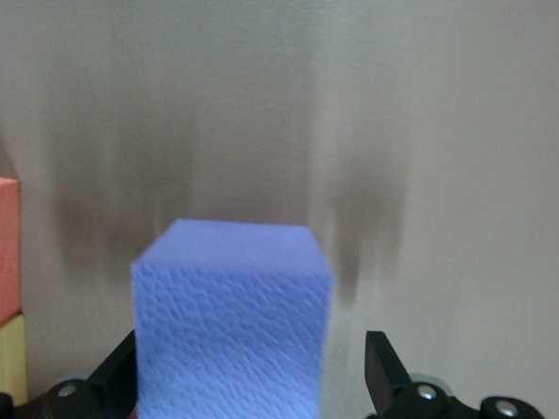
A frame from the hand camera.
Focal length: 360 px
Comparing the spot at pixel (284, 178) with the purple block at (231, 322), the nearer to the camera is the purple block at (231, 322).
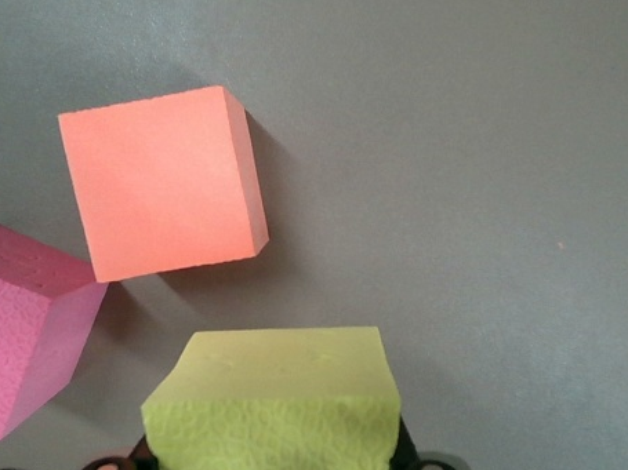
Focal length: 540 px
Comparing the spot at pixel (447, 321) with the spot at pixel (327, 375), the nearer to the camera is the spot at pixel (327, 375).
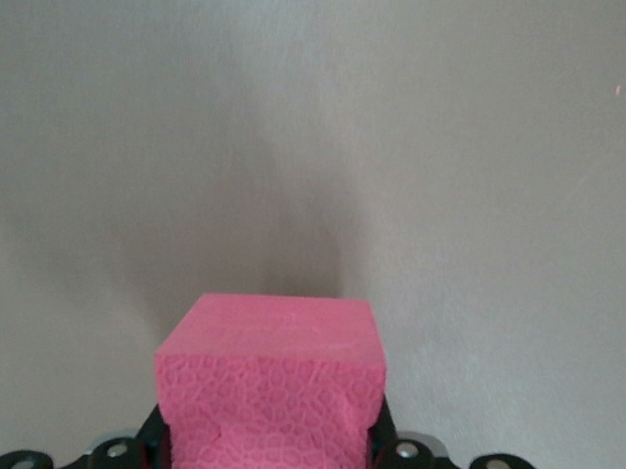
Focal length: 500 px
Comparing the spot at pixel (239, 232) with the hot pink block at (273, 366), the nearer to the camera is the hot pink block at (273, 366).
